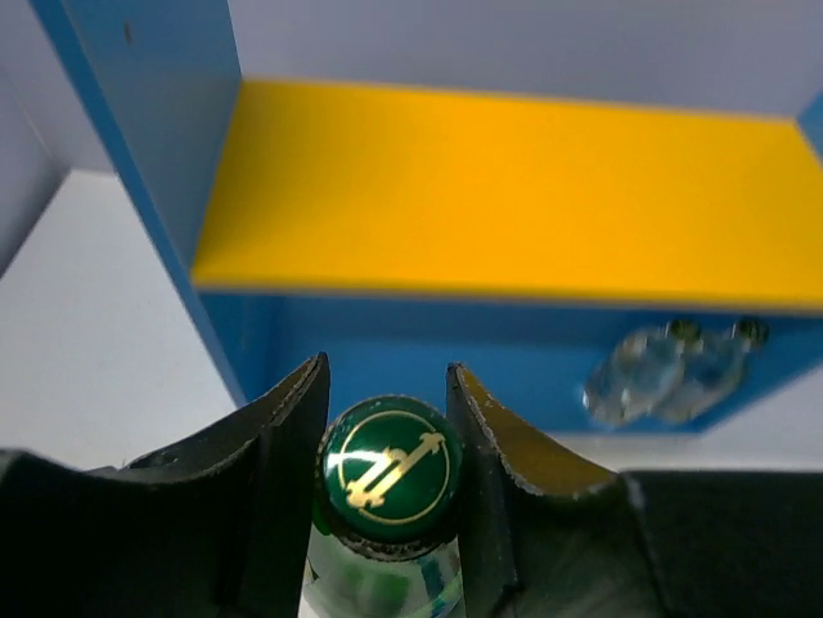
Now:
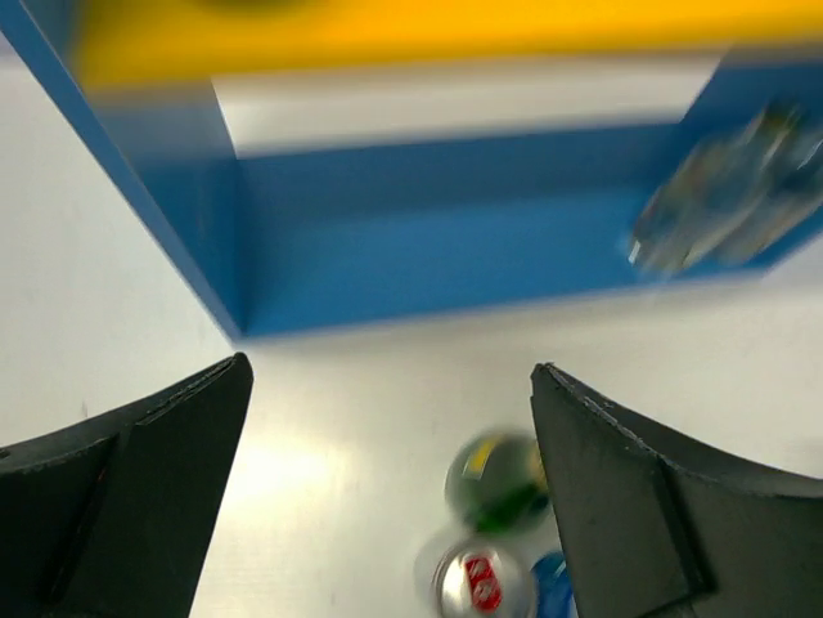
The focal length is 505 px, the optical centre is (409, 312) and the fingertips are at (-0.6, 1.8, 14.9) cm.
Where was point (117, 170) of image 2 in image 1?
[198, 315]
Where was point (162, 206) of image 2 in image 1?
[219, 339]
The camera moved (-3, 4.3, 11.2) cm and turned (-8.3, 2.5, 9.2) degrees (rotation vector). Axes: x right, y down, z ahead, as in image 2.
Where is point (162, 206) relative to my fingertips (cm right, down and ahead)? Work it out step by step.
In image 1: (219, 339)
Lens distortion: small
With the camera's turn undone = (219, 339) rotated by (8.3, -2.5, -9.2) degrees = (195, 298)
Disparity in y = 298 - 206 = 92 px
Pixels from centre = 298 - 312 = -14 px
Depth = (focal length · move down - pixels from centre · move ahead) / disparity = (505 · 4.3 - (-14) · 11.2) / 92 = (2171.5 - (-156.8)) / 92 = 2328.3 / 92 = 25.3 cm
Right of the camera = (x - centre x) · depth / focal length = (162 - 409) · 25.3 / 505 = -12.4 cm
Down from the camera = (y - centre y) · depth / focal length = (206 - 312) · 25.3 / 505 = -5.3 cm
Offset = (right, down, depth) - fingertips = (-12.4, -5.3, 25.3) - (-0.6, 1.8, 14.9) = (-11.8, -7.1, 10.4) cm
Between the fingers? no
